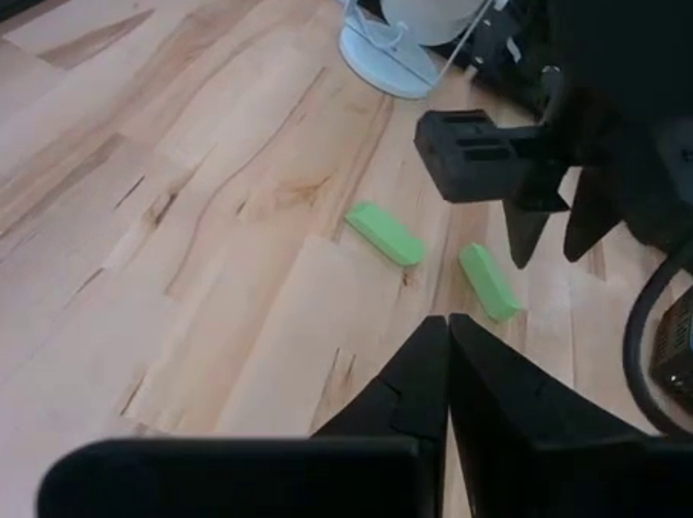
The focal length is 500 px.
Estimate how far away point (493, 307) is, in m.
0.359
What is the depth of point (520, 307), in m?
0.364
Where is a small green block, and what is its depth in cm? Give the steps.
Position in the image: (387, 234)
Endpoints: (354, 207), (419, 260)
Apparent size = √((419 - 354)² + (260 - 207)²) = 84 px
Physical size ≈ 6.0 cm
Depth = focal length · physical size / apparent size = 500 · 6.0 / 84 = 35.7 cm
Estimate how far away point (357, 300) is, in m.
0.316
